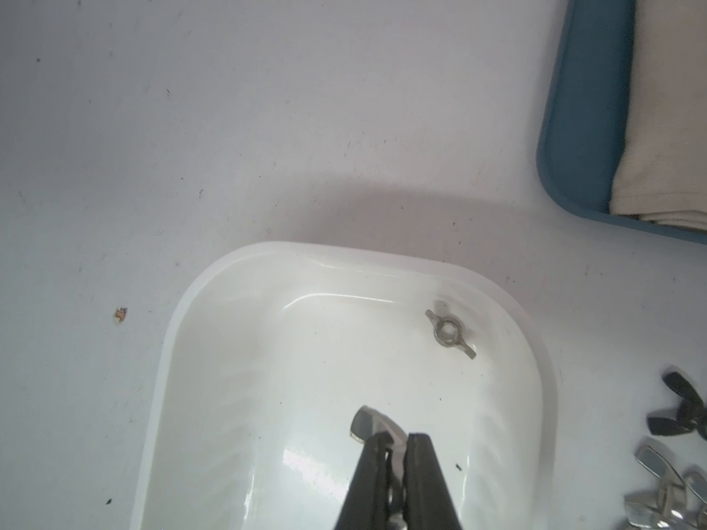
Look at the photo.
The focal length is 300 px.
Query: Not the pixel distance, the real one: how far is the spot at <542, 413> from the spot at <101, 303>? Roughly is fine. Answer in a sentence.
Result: The straight-line distance between the spot at <542, 413> and the spot at <101, 303> is 26 centimeters.
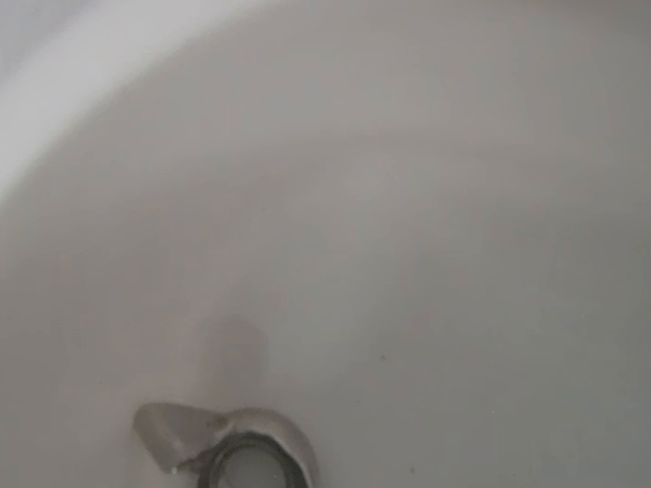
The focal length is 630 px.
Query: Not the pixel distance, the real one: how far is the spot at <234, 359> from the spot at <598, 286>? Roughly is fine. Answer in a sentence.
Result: The straight-line distance between the spot at <234, 359> and the spot at <598, 286> is 6 centimeters.
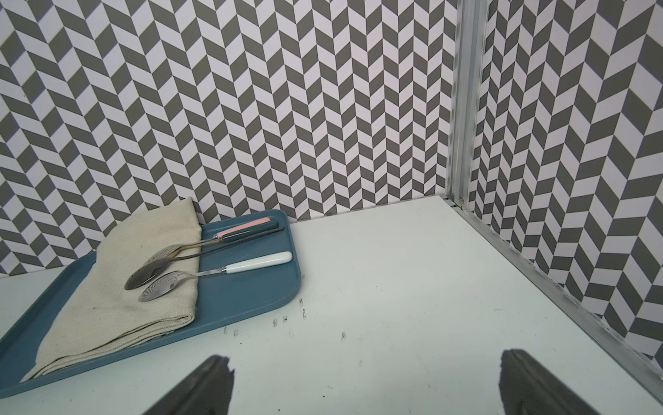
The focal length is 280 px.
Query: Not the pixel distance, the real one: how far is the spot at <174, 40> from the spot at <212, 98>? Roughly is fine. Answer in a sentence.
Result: The straight-line distance between the spot at <174, 40> and the spot at <212, 98> is 8 centimeters.
